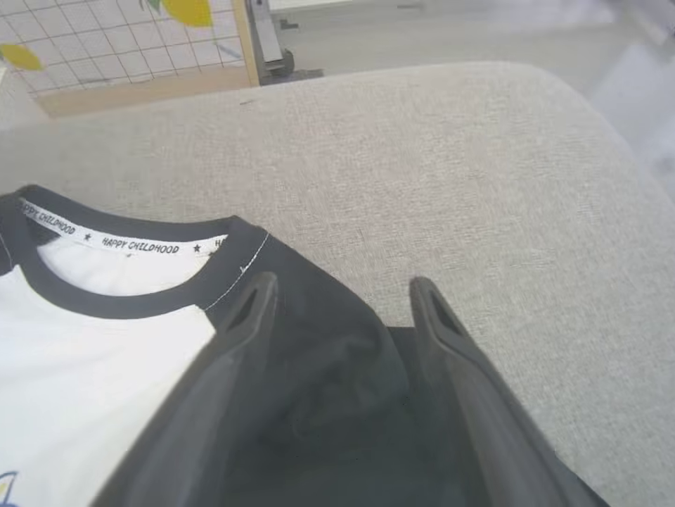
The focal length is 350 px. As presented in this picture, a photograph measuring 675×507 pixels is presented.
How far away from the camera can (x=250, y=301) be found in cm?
9.3

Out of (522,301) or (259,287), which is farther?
(522,301)

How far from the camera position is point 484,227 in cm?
22.6

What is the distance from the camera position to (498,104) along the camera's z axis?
0.938ft

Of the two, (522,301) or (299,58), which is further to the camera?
(299,58)

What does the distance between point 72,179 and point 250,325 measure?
0.752 ft

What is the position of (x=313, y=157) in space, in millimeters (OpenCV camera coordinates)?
(-17, -68, 247)

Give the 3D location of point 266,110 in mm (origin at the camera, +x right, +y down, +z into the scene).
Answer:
(-56, -113, 274)

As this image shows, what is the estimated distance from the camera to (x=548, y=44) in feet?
2.96

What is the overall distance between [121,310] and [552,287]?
0.815 ft

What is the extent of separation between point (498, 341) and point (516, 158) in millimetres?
141

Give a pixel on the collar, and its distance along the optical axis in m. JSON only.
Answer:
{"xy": [119, 299], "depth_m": 0.187}

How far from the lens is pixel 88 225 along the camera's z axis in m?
0.21

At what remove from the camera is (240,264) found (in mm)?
189

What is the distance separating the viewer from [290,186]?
23.3cm

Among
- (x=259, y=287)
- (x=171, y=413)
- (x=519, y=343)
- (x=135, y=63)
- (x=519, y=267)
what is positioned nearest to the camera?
(x=171, y=413)

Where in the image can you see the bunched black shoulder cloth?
(337, 367)

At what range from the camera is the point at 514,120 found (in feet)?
0.91

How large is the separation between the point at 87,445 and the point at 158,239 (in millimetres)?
112
